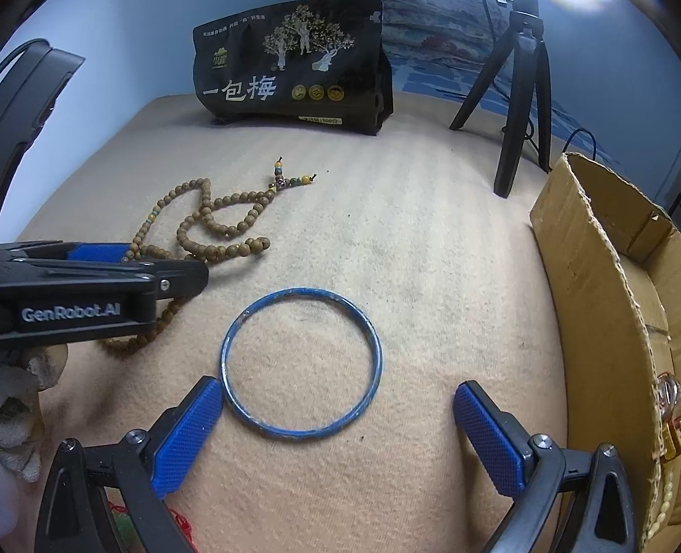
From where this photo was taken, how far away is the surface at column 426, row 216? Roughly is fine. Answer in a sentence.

The camera depth at the surface at column 426, row 216 is 171mm.

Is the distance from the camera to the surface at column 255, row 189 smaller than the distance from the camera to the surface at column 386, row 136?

yes

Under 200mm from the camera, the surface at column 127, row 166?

no

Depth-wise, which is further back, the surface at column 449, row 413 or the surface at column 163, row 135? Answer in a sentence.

Comparing the surface at column 449, row 413 with the surface at column 163, row 135, the object at greater depth is the surface at column 163, row 135.

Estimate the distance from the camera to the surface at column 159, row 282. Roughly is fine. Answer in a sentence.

The camera is separated from the surface at column 159, row 282 by 105mm.

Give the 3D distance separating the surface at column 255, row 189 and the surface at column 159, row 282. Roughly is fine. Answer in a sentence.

The distance of the surface at column 255, row 189 from the surface at column 159, row 282 is about 110mm.

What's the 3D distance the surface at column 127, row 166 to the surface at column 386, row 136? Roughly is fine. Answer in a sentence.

The surface at column 127, row 166 and the surface at column 386, row 136 sit about 302mm from each other.

